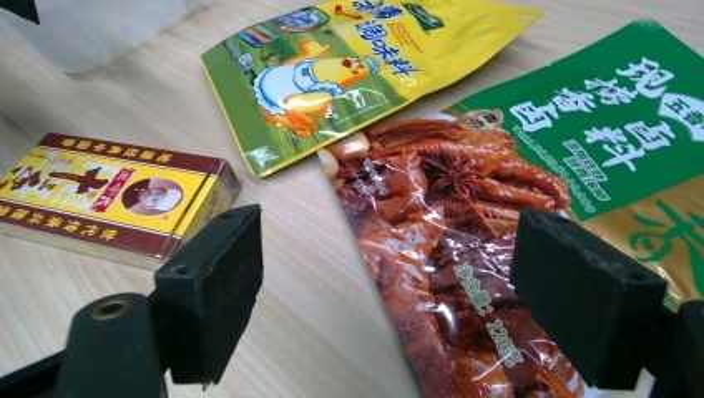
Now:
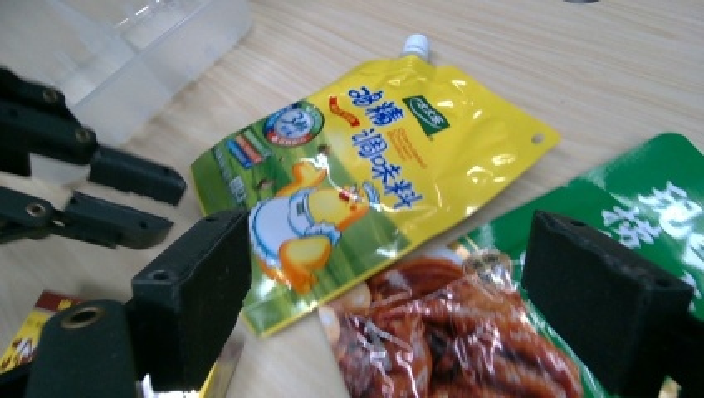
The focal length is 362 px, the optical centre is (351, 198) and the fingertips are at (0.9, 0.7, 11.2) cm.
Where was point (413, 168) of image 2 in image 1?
[411, 51]
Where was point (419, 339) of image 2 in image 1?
[415, 167]
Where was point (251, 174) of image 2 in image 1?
[260, 51]
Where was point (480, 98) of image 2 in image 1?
[472, 5]
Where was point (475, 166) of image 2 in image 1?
[467, 46]
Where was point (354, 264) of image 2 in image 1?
[354, 116]
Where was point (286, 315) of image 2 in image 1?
[286, 157]
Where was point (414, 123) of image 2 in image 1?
[412, 20]
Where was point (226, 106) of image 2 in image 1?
[237, 22]
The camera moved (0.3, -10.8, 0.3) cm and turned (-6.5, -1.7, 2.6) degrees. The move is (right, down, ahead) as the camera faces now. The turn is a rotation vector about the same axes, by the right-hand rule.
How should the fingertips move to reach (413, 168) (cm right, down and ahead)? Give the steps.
Match in image 1: (411, 51)
Lens distortion: small
With the camera's turn undone = (411, 51) rotated by (6.5, 1.7, -2.6) degrees = (418, -3)
Disparity in y = -3 - 168 = -171 px
Pixels from centre = -3 - 198 = -201 px
Depth = (focal length · move down - pixels from centre · move ahead) / disparity = (362 · (-10.8) - (-201) · 0.3) / (-171) = (-3909.6 - (-60.3)) / (-171) = -3849.3 / (-171) = 22.5 cm
Right of the camera = (x - centre x) · depth / focal length = (413 - 351) · 22.5 / 362 = 3.9 cm
Down from the camera = (y - centre y) · depth / focal length = (168 - 198) · 22.5 / 362 = -1.9 cm
From the fingertips = (right, down, depth) - fingertips = (3.9, -1.9, 22.5) - (0.9, 0.7, 11.2) = (3.0, -2.6, 11.3) cm
Between the fingers? no
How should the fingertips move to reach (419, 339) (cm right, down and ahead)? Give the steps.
Match in image 1: (415, 167)
Lens distortion: small
With the camera's turn undone = (415, 167) rotated by (6.5, 1.7, -2.6) degrees = (425, 122)
Disparity in y = 122 - 339 = -217 px
Pixels from centre = 122 - 198 = -76 px
Depth = (focal length · move down - pixels from centre · move ahead) / disparity = (362 · (-10.8) - (-76) · 0.3) / (-217) = (-3909.6 - (-22.8)) / (-217) = -3886.8 / (-217) = 17.9 cm
Right of the camera = (x - centre x) · depth / focal length = (419 - 351) · 17.9 / 362 = 3.4 cm
Down from the camera = (y - centre y) · depth / focal length = (339 - 198) · 17.9 / 362 = 7.0 cm
From the fingertips = (right, down, depth) - fingertips = (3.4, 7.0, 17.9) - (0.9, 0.7, 11.2) = (2.5, 6.3, 6.7) cm
Between the fingers? no
